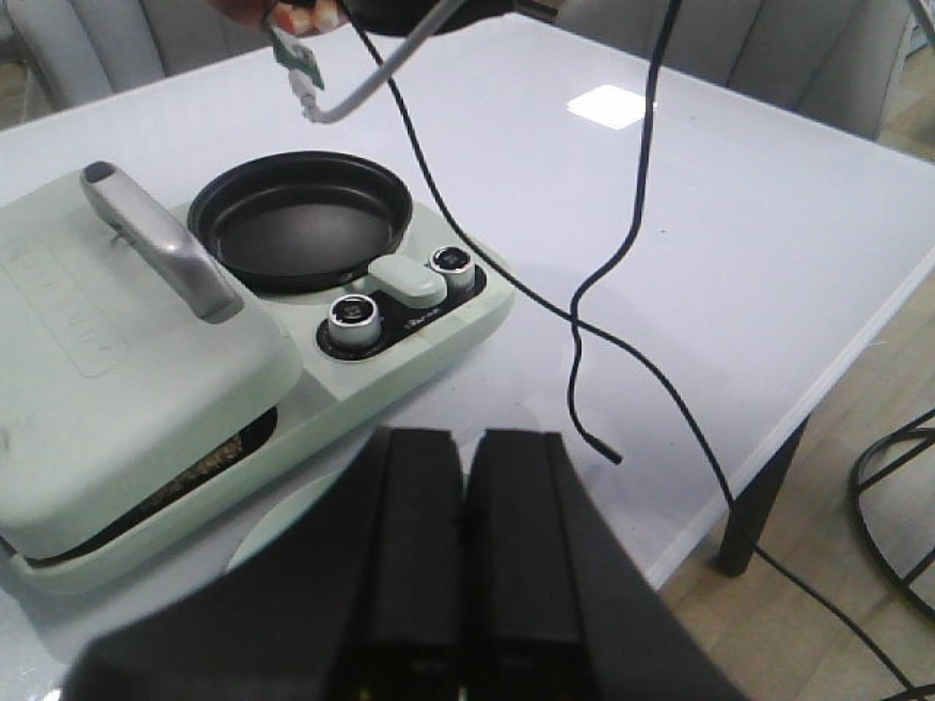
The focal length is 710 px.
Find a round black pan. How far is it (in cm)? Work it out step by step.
Location: (297, 222)
Endpoints: (189, 222), (408, 222)
Size in pixels = 408 − 189 = 219 px
True size ≈ 16.2 cm
Distance = focal length × true size / size in pixels = 710 × 16.2 / 219 = 52.5 cm
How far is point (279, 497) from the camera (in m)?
0.446
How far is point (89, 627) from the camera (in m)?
0.387
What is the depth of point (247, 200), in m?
0.591
